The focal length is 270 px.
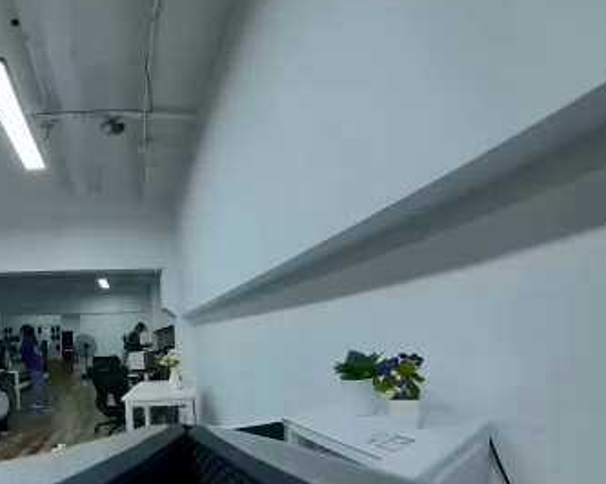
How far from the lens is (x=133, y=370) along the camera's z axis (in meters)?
2.951

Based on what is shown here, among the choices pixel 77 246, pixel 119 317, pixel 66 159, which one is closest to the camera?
pixel 66 159

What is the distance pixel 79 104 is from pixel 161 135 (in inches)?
31.52

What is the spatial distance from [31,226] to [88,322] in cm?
215.8

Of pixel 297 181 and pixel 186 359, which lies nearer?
pixel 297 181

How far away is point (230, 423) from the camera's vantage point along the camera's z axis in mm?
1827

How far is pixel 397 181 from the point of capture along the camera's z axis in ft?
2.102

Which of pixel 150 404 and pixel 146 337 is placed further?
pixel 146 337

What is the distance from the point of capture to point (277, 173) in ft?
3.614

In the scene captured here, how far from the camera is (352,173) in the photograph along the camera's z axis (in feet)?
2.508

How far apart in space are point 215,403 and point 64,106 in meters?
3.038

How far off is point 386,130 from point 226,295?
135.5 centimetres

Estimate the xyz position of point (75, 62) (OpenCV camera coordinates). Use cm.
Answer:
(-148.0, -144.0, 143.2)

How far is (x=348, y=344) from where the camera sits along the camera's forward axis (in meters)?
0.956

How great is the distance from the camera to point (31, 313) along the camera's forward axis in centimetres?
311.5

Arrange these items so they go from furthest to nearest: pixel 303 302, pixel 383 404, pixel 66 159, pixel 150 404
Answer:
pixel 66 159 → pixel 150 404 → pixel 303 302 → pixel 383 404

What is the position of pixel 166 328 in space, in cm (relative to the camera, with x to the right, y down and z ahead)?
(-211.2, 136.6, 384.8)

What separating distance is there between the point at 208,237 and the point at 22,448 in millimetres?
3451

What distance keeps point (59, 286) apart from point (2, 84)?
3.961 meters

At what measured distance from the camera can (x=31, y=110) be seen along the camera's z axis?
1.528m

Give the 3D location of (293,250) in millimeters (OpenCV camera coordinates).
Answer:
(-30, 28, 990)

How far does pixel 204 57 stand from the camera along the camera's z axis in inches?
69.10

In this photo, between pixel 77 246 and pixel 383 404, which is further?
pixel 77 246
